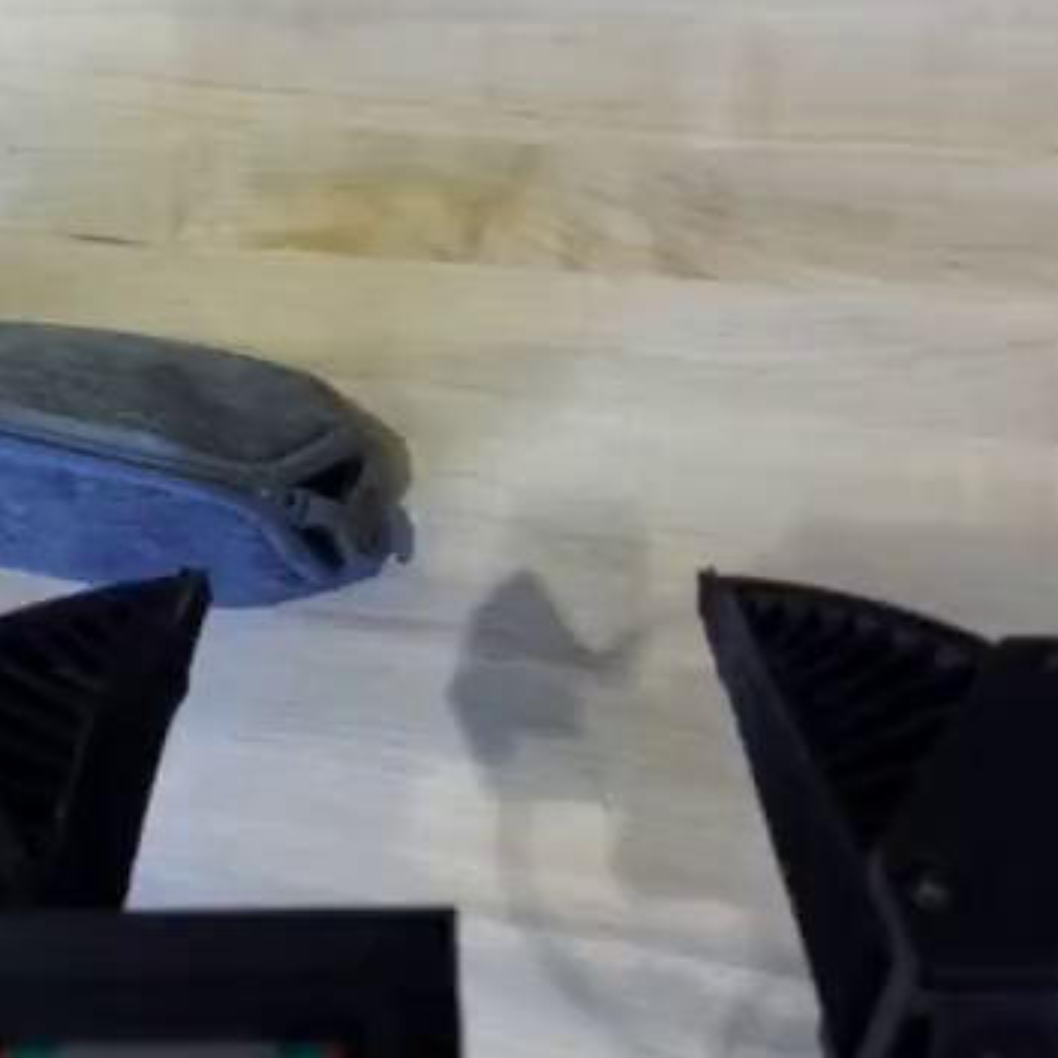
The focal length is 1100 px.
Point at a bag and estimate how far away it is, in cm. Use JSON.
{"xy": [106, 458], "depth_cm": 33.1}
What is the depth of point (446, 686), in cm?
38.7
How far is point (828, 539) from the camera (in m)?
0.363
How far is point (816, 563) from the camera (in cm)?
36.3
